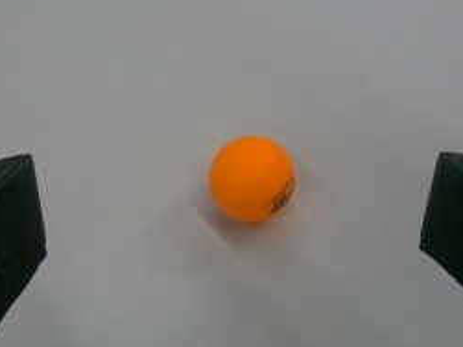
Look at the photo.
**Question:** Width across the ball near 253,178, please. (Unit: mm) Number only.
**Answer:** 39

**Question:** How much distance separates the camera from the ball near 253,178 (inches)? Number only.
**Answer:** 6.9

